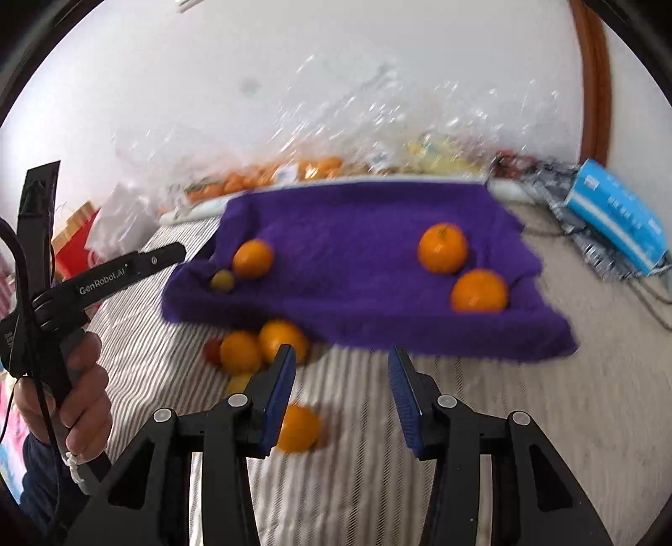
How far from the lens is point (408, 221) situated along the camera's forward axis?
0.284 meters

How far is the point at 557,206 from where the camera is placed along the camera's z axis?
0.237m

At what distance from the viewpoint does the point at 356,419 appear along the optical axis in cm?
15.0

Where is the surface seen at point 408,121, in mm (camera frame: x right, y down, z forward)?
(104, -258, 336)

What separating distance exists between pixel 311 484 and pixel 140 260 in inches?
6.90

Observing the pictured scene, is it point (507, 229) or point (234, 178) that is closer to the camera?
point (507, 229)

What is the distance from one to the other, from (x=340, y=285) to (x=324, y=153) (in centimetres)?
28.4

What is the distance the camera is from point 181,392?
179 mm

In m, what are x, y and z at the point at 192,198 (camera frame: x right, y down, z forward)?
(-0.277, -0.163, 0.401)

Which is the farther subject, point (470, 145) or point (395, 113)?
point (395, 113)

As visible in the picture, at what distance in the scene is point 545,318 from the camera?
13.2 centimetres

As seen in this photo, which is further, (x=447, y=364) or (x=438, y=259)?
(x=438, y=259)

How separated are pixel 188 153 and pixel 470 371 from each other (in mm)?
495

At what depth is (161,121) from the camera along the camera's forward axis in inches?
15.68

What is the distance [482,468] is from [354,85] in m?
0.509

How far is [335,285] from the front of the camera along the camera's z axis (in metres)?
0.233

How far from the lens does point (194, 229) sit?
0.399m

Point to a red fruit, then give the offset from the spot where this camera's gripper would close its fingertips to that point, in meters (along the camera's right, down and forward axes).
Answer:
(211,350), offset (-0.106, 0.016, 0.056)
